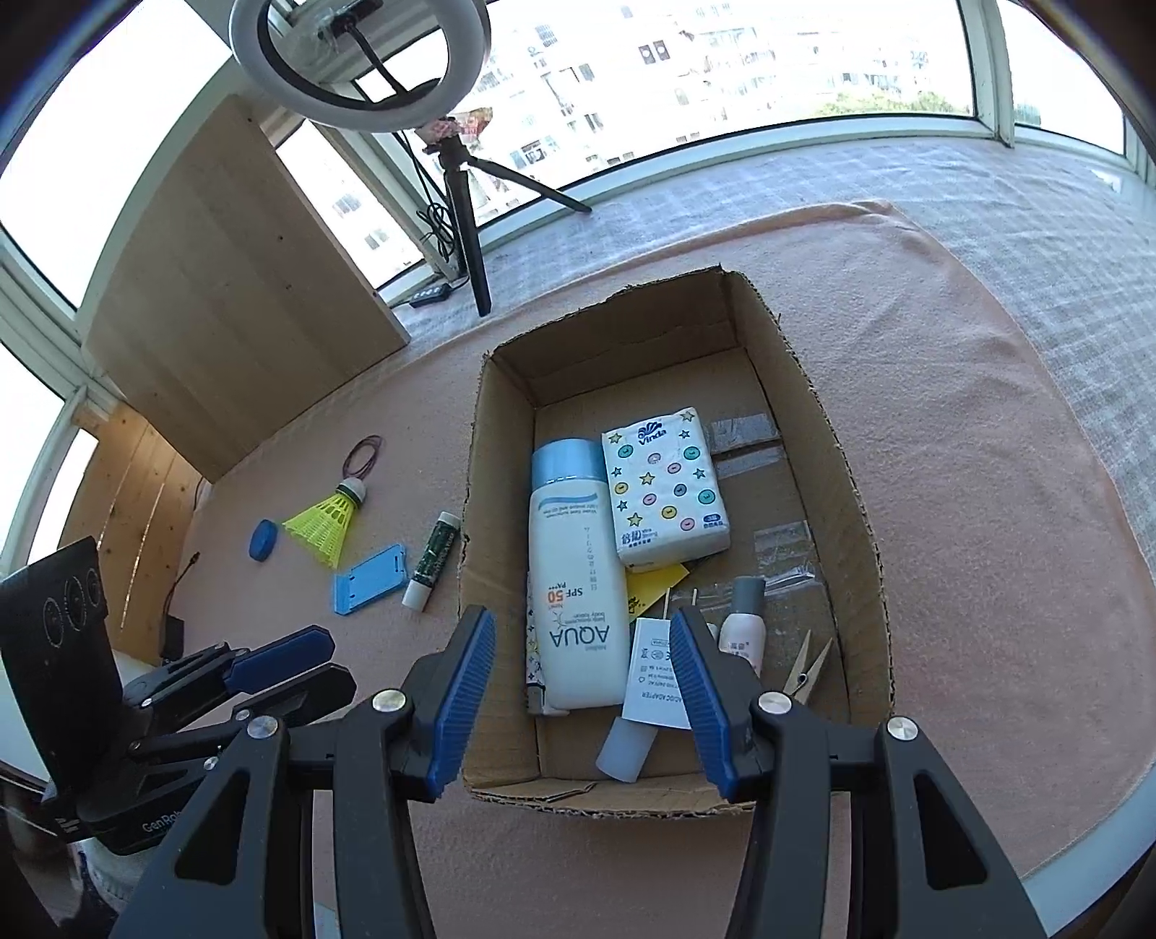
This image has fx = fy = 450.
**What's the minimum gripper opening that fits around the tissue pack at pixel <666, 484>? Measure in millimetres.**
50 millimetres

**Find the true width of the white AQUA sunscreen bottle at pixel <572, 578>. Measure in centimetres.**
4.6 centimetres

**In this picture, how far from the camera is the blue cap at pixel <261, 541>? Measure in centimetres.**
39.5 centimetres

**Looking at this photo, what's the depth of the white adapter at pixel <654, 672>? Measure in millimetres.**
173 millimetres

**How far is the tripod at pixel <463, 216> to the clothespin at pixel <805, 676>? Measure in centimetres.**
44.4 centimetres

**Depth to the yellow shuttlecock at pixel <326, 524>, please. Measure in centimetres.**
31.5 centimetres

